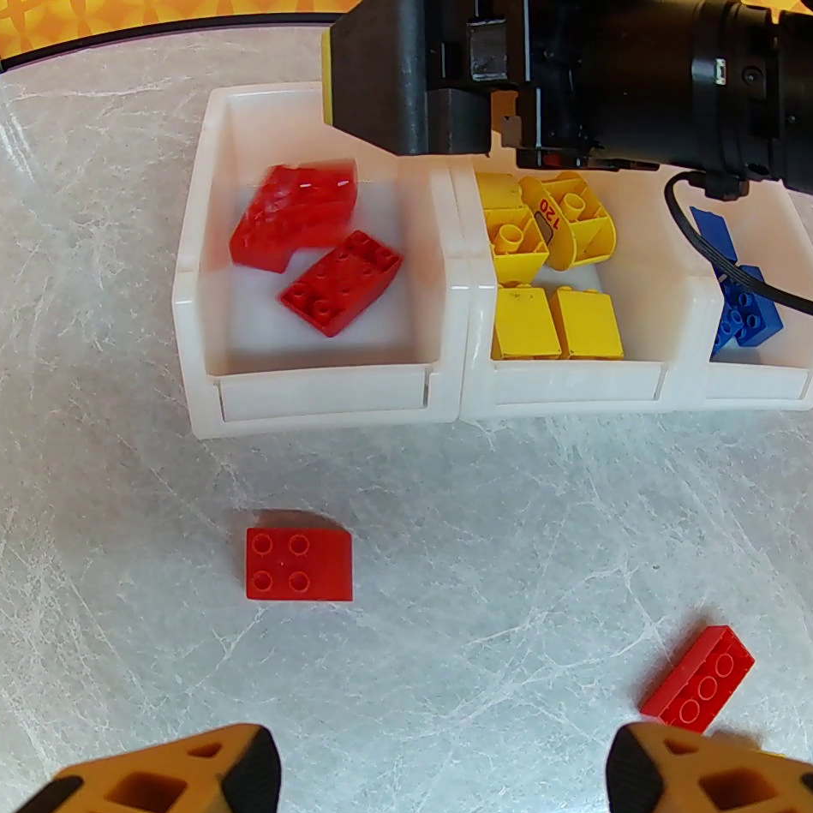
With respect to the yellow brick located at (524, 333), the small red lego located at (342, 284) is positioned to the left in the frame.
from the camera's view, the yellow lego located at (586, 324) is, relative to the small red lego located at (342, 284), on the right.
